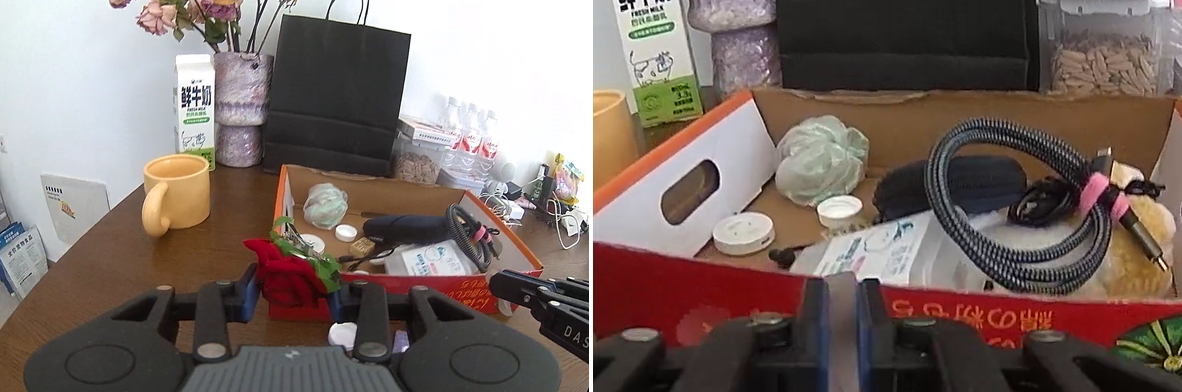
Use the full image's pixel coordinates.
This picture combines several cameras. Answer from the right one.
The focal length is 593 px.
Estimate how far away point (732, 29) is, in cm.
62.0
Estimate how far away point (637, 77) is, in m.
0.62
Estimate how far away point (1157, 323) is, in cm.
18.0
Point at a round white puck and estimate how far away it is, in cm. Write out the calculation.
Pixel: (745, 232)
Edges: (712, 240), (774, 228)
Apparent size = √((774 - 712)² + (240 - 228)²) = 63 px
Physical size ≈ 4.1 cm
Distance = focal length · physical size / apparent size = 593 · 4.1 / 63 = 38.6 cm
